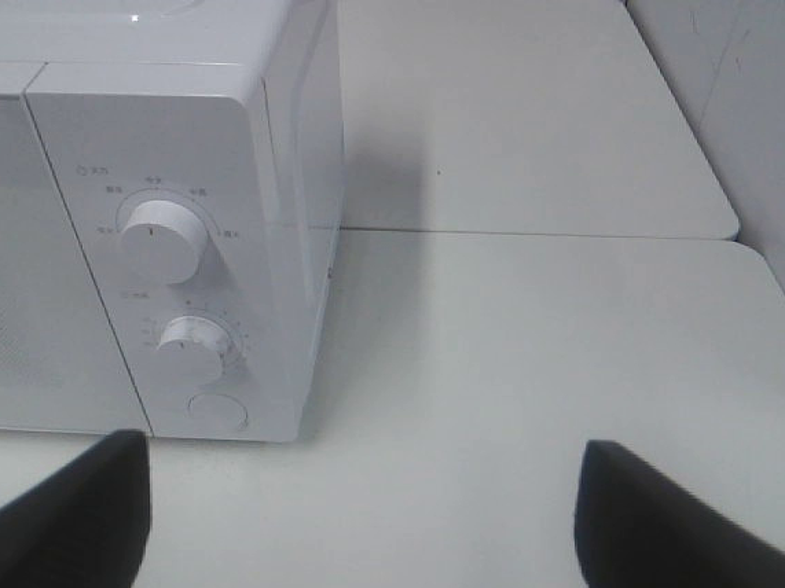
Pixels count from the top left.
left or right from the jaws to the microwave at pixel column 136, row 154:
left
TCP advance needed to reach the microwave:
20.1 centimetres
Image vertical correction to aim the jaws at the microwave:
up
